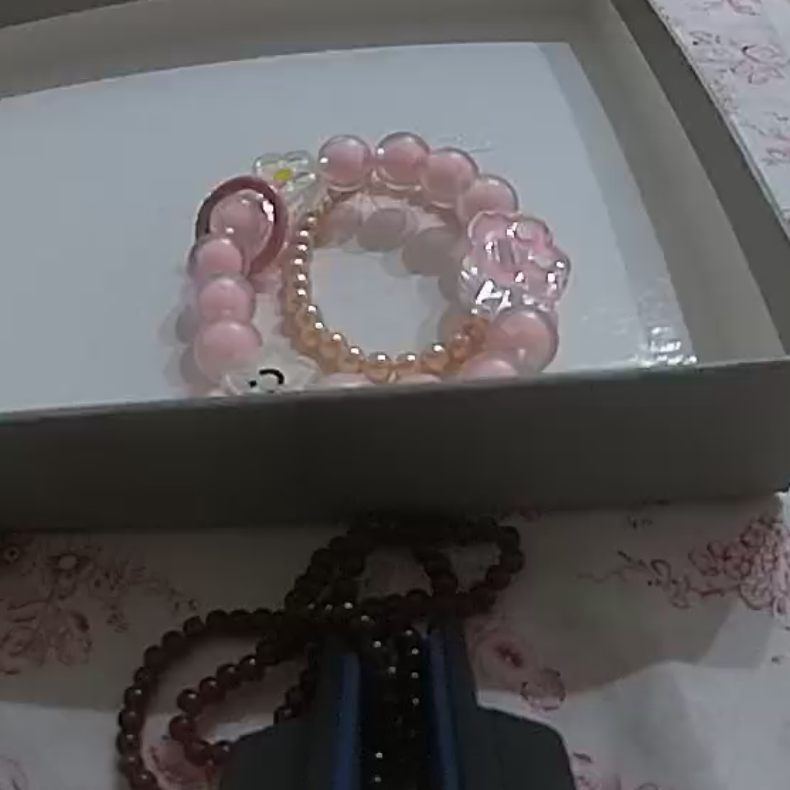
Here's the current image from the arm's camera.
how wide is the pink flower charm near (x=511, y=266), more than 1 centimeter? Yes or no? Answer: Yes.
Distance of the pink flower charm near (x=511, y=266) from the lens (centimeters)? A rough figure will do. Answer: Close to 17 centimeters.
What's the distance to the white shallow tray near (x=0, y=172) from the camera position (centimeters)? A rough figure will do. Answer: Roughly 23 centimeters from the viewpoint.
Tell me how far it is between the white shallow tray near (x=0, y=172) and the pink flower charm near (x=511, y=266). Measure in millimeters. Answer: ~162 millimeters
